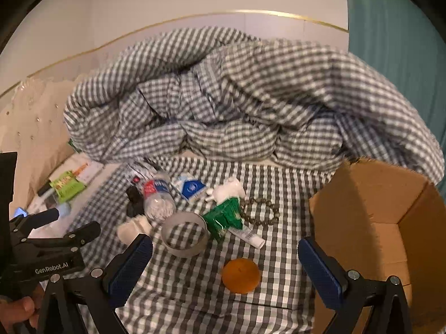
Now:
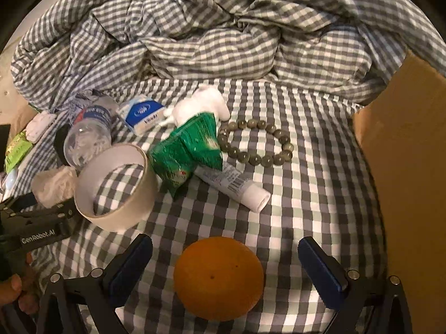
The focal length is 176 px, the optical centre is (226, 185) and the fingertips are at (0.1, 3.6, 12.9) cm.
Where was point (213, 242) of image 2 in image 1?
[240, 259]
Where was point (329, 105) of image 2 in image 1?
[309, 180]
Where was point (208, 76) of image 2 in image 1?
[230, 160]
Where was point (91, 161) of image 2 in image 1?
[165, 218]
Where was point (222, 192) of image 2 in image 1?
[242, 239]
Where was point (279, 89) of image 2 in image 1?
[276, 171]
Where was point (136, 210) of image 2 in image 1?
[199, 248]
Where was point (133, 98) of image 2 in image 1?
[182, 174]
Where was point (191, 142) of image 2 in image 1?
[228, 216]
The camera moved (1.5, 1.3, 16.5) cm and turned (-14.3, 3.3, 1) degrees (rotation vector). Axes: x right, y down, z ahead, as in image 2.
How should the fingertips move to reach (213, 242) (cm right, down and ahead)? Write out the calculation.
Same point in image 1: (240, 259)
Lens distortion: too large to triangulate
Depth ≈ 10.1 cm
Right of the camera = (x − centre x) × depth ÷ focal length = (213 − 226) × 10.1 ÷ 176 = -0.7 cm
Down from the camera = (y − centre y) × depth ÷ focal length = (242 − 185) × 10.1 ÷ 176 = 3.3 cm
From the fingertips = (right, down, depth) − fingertips = (-0.7, 3.3, 10.1) − (0.1, 3.6, 12.9) = (-0.8, -0.3, -2.8) cm
Would the fingertips close on that exact spot? maybe
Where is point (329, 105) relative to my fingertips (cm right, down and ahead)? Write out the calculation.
Same point in image 1: (309, 180)
Lens distortion: too large to triangulate
Depth ≈ 22.2 cm
Right of the camera ≈ 16.4 cm
Down from the camera ≈ -12.7 cm
From the fingertips = (right, down, depth) − fingertips = (16.4, -12.7, 22.2) − (0.1, 3.6, 12.9) = (16.3, -16.3, 9.3) cm
Would the fingertips close on that exact spot? no
